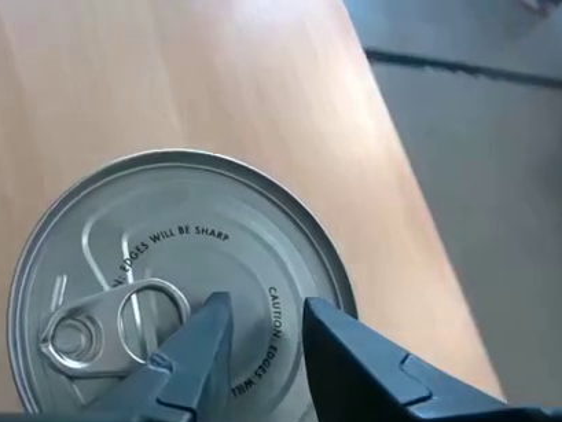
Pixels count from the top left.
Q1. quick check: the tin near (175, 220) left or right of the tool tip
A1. left

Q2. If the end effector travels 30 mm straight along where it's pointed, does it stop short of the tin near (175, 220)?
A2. no

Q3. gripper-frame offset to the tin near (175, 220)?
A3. left by 26 mm, up by 21 mm, forward by 17 mm

